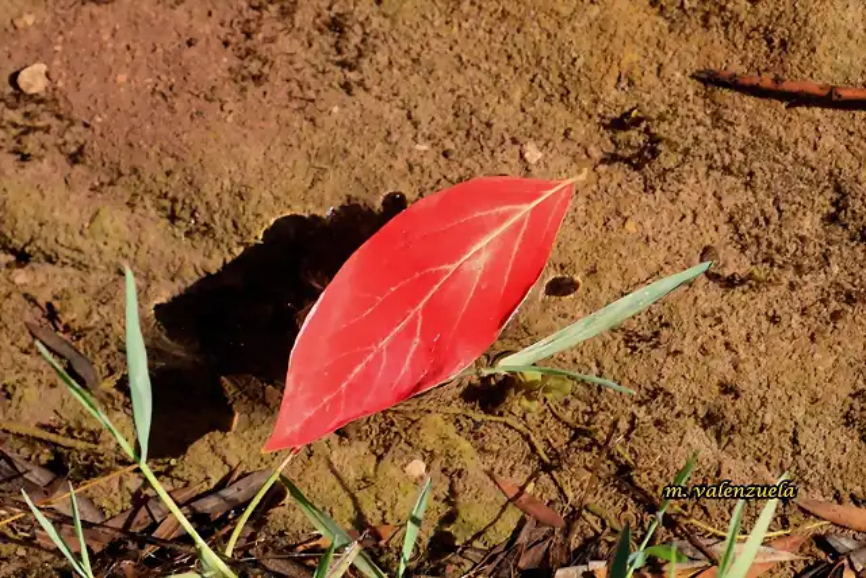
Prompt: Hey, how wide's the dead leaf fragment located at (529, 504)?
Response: 0.5 centimetres

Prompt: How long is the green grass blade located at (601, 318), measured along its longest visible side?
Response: 5.4 centimetres

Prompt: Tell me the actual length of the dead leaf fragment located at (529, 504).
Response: 2.2 centimetres

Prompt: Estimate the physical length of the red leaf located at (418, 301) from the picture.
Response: 9.0 centimetres

